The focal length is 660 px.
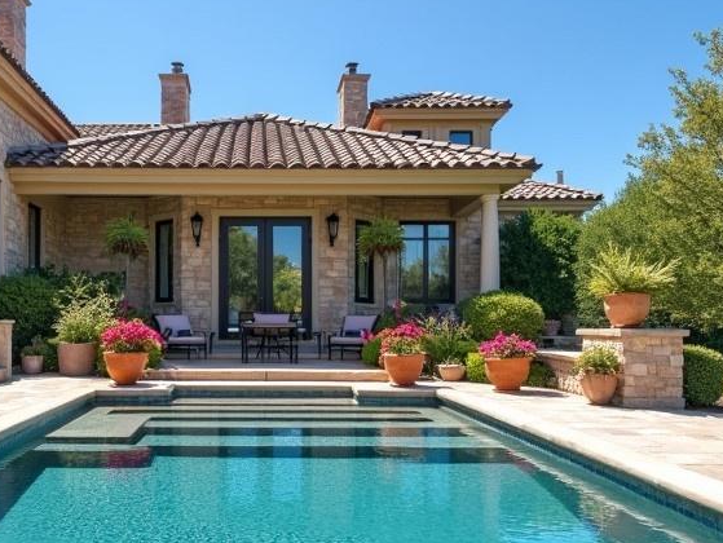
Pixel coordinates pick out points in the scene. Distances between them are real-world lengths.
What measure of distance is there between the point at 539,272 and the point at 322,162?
574cm

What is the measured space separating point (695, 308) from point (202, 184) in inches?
329

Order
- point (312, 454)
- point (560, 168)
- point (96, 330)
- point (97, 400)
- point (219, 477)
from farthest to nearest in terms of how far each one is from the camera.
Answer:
point (560, 168)
point (96, 330)
point (97, 400)
point (312, 454)
point (219, 477)

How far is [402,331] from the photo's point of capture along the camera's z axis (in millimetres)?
10123

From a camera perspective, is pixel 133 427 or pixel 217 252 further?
pixel 217 252

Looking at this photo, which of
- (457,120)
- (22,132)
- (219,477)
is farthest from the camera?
(457,120)

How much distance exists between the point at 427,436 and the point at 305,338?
6.64 metres

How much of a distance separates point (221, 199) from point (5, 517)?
9826 millimetres

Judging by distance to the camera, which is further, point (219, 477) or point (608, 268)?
point (608, 268)

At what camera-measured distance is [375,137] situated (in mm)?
14800

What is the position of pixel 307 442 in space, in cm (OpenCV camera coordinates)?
(-56, 170, 649)

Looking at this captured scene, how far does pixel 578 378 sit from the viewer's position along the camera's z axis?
9239mm

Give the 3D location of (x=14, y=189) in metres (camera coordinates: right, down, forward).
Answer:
(-6.40, -1.52, 11.52)

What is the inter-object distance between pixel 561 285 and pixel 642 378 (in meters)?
6.99

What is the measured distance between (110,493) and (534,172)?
33.6 feet

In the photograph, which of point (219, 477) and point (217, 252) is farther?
point (217, 252)

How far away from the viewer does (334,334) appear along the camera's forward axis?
13378 millimetres

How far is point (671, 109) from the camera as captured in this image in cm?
1140

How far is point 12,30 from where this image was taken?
12.9 metres

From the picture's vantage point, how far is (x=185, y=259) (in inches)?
514

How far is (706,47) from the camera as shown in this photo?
11.3 metres

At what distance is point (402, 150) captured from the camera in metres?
13.7

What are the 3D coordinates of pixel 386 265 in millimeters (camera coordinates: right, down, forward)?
(447, -106, 14323)
